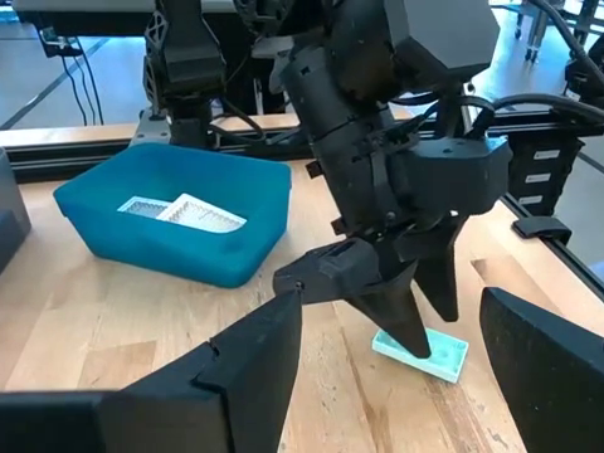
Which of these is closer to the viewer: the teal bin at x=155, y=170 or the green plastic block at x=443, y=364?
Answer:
The green plastic block.
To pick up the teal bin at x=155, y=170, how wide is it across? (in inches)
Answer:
Around 7.9 inches.
